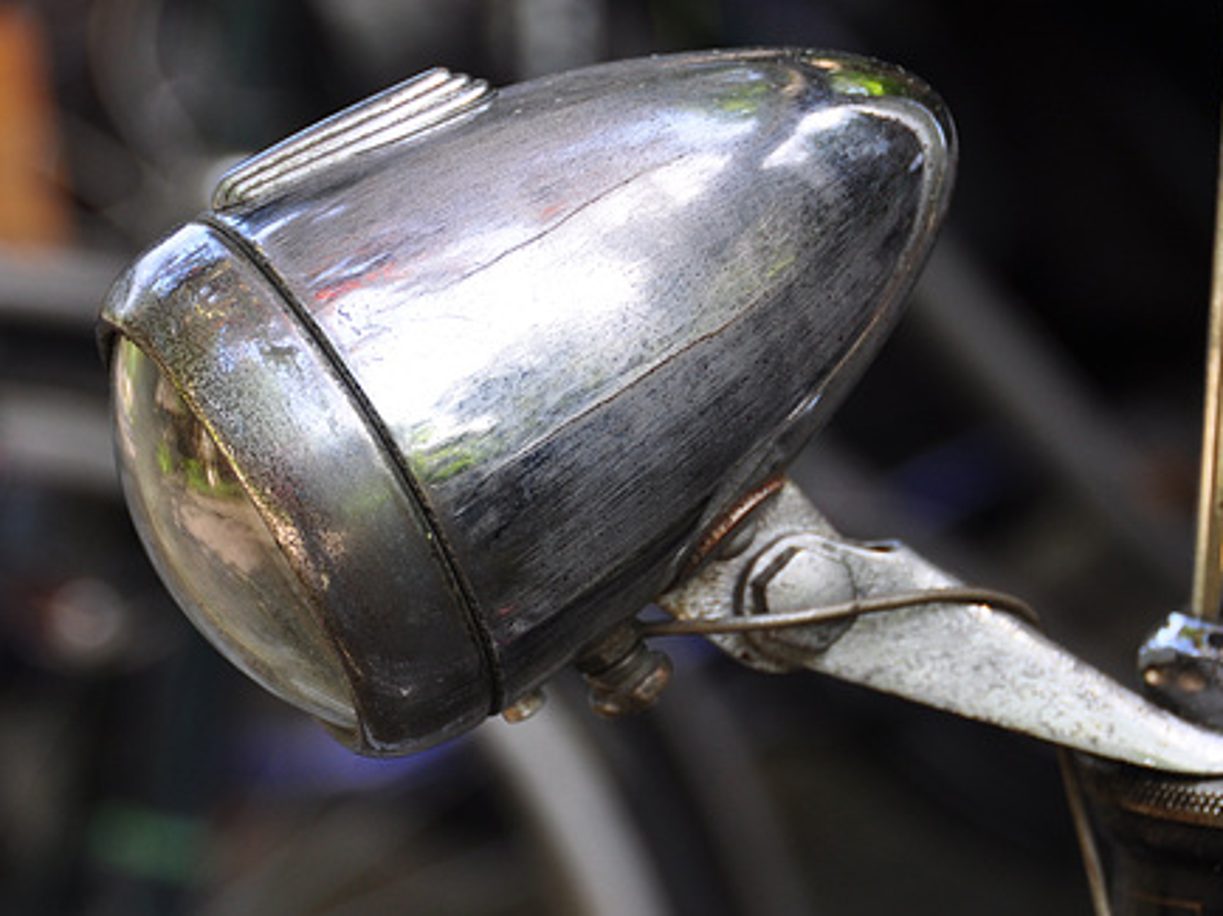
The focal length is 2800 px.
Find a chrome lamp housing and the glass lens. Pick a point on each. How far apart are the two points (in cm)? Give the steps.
Chrome lamp housing: at (503, 364), depth ≈ 31.6 cm
Glass lens: at (218, 545), depth ≈ 32.4 cm
Gap in the image plane ≈ 3.9 cm
Depth gap = 32.4 - 31.6 = 0.8 cm
Distance = √(gap in the image plane² + depth gap²) = √(3.9² + 0.8²) = 4.0 cm
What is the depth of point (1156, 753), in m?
0.353
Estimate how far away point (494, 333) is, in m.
0.316
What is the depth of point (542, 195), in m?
0.324
